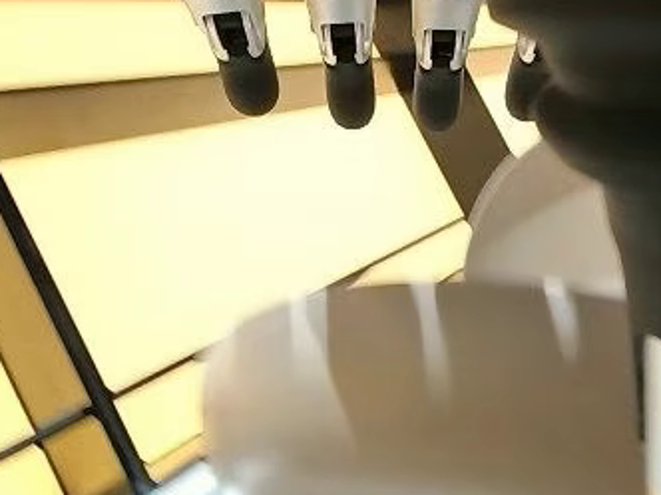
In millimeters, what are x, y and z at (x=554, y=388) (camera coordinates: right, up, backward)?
(47, -30, -128)

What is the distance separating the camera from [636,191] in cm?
6.1

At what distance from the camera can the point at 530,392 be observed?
13.2 centimetres

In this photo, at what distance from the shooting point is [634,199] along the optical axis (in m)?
0.062

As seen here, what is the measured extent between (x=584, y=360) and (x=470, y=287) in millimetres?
29

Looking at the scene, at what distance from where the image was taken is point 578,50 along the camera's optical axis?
0.060 m

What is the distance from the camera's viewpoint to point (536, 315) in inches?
5.02

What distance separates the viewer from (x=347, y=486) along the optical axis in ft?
0.533

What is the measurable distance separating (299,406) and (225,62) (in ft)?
0.298

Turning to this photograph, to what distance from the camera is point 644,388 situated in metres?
0.074

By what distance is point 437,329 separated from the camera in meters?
0.144

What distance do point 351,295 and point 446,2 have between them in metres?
0.075

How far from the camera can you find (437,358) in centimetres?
14.4

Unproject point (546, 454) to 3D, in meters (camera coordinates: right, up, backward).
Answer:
(0.047, -0.045, -0.132)

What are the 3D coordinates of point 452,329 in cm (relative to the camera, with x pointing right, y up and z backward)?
(2.8, -1.9, -14.1)
